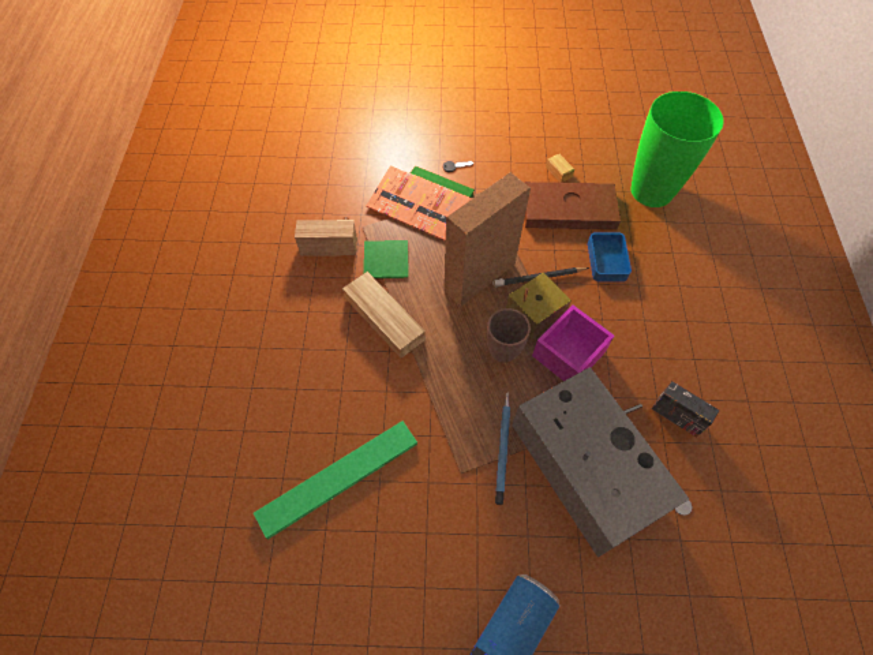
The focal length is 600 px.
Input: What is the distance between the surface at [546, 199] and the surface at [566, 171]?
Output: ~7.1 cm
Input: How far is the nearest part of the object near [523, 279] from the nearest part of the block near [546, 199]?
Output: ~7.8 cm
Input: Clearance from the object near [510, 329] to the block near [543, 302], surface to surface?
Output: ~1.7 cm
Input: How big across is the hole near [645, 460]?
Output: ~1.9 cm
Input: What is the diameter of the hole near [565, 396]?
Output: ~1.6 cm
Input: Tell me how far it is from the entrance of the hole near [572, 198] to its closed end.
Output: ~0.4 cm
